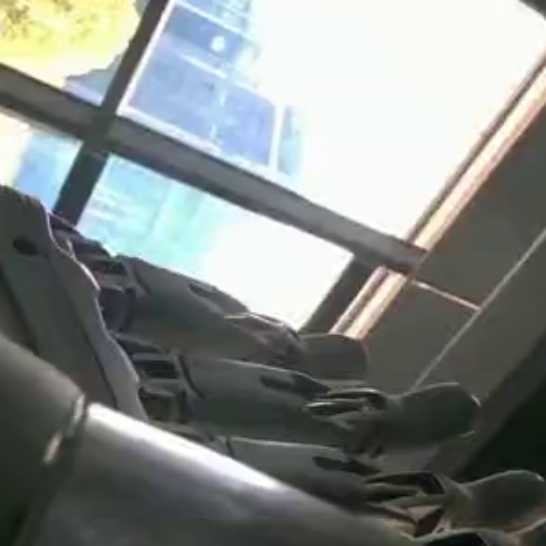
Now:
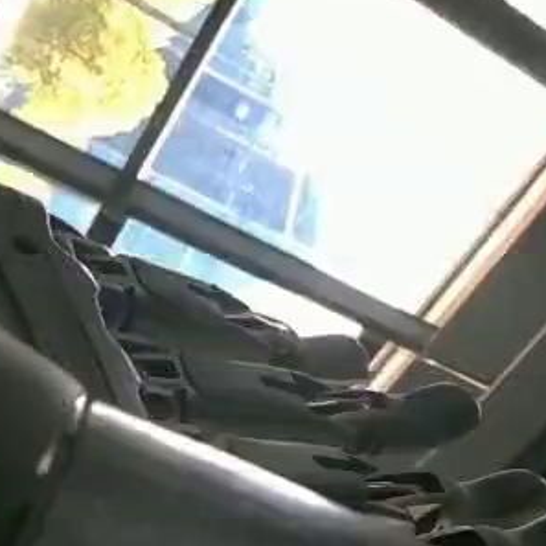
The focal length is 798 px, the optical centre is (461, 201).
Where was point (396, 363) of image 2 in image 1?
[387, 287]
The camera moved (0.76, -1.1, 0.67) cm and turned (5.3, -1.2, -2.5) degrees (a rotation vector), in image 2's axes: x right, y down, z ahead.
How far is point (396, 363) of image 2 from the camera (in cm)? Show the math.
Same point in image 1: (387, 287)
Lens distortion: small
With the camera's turn undone = (387, 287) rotated by (-5.3, 1.2, 2.5) degrees = (398, 359)
Disparity in y = 359 - 363 = -4 px, too small to triangulate
Depth: about 289.1 cm
